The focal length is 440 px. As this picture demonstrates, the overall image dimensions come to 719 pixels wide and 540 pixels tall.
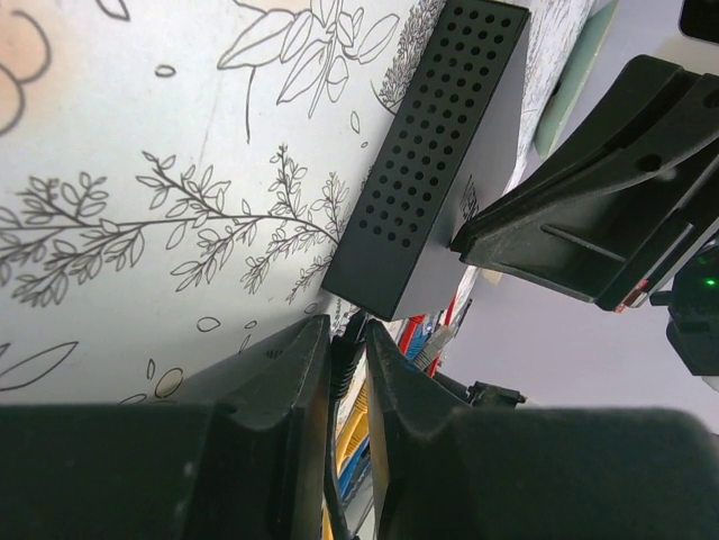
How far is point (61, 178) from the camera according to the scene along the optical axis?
5.3 cm

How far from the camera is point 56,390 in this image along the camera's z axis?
0.215 ft

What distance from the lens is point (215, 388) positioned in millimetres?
108

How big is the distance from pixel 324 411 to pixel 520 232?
0.110 meters

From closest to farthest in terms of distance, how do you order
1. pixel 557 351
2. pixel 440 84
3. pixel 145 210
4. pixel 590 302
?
pixel 145 210, pixel 440 84, pixel 590 302, pixel 557 351

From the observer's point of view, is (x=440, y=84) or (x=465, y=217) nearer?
(x=440, y=84)

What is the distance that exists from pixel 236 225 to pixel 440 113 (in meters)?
0.076

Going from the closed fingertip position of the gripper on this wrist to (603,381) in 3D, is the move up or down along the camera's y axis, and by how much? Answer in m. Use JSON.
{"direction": "down", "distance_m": 0.176}

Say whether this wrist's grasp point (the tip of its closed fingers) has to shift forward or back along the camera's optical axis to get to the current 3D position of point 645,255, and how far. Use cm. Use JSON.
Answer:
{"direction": "forward", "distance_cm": 4.0}

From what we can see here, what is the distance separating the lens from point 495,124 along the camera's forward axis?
0.147 metres

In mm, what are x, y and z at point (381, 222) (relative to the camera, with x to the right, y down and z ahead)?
(9, -16, 135)

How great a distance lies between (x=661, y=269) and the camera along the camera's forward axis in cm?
19.5

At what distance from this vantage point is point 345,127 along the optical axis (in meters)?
0.111

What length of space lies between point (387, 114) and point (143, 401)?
9.9 cm

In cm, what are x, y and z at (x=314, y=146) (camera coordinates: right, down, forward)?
(-0.8, -2.9, 10.2)

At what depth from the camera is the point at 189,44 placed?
6.1 centimetres

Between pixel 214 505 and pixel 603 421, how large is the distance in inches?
1.23

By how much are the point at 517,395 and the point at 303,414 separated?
0.581 m

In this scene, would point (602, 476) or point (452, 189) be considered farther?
point (452, 189)

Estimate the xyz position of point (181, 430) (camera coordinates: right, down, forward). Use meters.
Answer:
(-0.012, 0.011, 0.032)

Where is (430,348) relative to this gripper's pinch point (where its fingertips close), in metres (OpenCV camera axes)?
(0.065, 0.041, 0.201)

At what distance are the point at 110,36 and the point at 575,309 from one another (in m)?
0.844

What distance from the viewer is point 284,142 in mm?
91

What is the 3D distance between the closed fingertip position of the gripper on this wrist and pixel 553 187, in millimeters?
102

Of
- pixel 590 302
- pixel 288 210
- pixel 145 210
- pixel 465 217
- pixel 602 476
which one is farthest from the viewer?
pixel 590 302

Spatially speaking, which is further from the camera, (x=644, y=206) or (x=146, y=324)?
(x=644, y=206)

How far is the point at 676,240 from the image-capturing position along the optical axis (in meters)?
0.184
